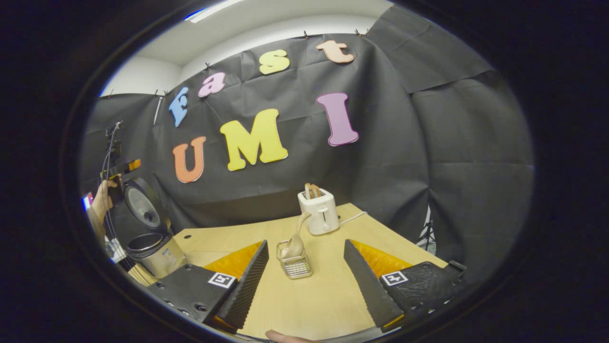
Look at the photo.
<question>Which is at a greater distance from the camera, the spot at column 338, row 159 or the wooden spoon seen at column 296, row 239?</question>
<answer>the spot at column 338, row 159</answer>
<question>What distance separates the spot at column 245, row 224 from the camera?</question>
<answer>approx. 859 millimeters</answer>
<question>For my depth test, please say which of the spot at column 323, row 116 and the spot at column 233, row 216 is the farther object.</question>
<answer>the spot at column 233, row 216</answer>
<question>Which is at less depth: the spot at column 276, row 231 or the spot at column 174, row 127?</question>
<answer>the spot at column 276, row 231</answer>
